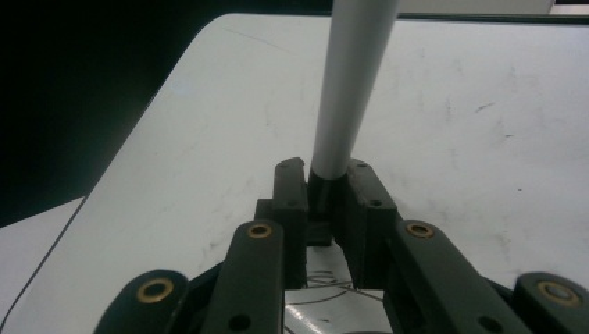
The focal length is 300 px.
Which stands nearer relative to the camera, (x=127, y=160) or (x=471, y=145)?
(x=471, y=145)

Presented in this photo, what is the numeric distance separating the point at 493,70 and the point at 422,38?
0.04 metres

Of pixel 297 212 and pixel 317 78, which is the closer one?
pixel 297 212

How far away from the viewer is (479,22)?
12.6cm

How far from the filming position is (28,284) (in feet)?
0.71

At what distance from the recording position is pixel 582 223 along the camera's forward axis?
0.271ft

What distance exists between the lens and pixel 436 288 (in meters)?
0.05

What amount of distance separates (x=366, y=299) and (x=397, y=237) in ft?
0.15

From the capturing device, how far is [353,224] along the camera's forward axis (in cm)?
7.9

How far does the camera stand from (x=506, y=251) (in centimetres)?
8.8

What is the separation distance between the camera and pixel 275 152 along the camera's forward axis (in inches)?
5.94

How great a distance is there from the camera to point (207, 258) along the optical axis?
144 millimetres

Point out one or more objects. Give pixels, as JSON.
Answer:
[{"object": "grey marker", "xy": [350, 84]}]

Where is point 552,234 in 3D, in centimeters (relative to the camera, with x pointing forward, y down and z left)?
(8.5, 1.9, -7.3)

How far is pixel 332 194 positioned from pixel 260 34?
15.3 centimetres

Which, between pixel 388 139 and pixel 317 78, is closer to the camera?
pixel 388 139

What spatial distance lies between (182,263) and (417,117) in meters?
0.13

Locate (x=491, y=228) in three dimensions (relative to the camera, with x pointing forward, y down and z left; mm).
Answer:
(93, 19, -61)
